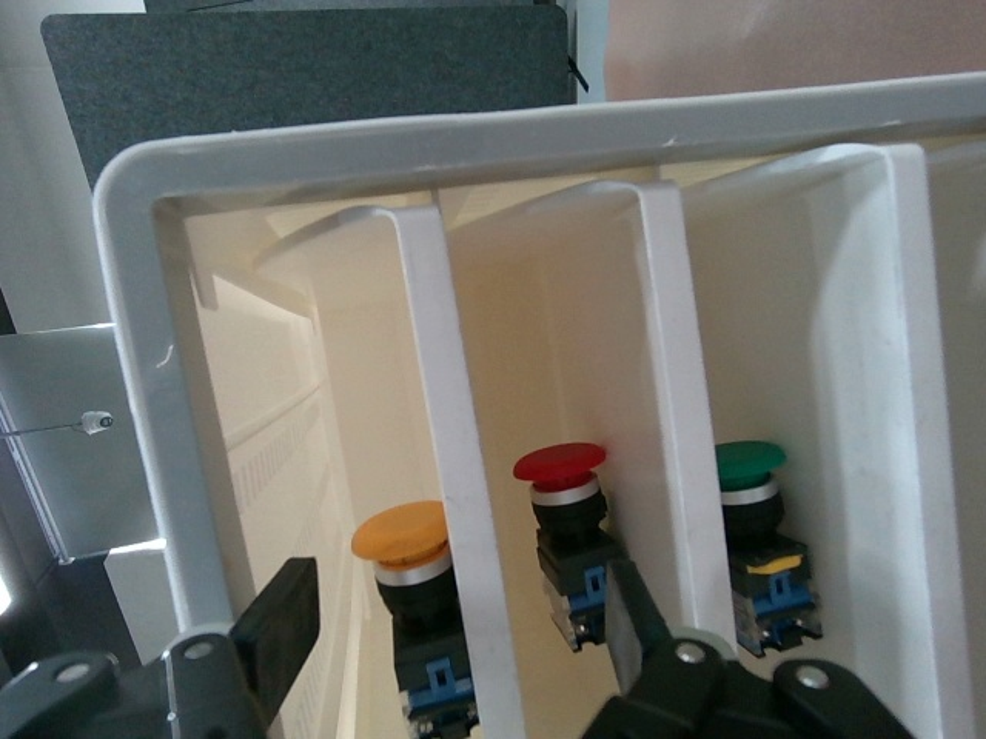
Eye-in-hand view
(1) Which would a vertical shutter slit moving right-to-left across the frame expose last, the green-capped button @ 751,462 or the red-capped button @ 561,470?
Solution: the red-capped button
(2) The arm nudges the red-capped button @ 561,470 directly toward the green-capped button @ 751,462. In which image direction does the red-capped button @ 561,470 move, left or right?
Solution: right
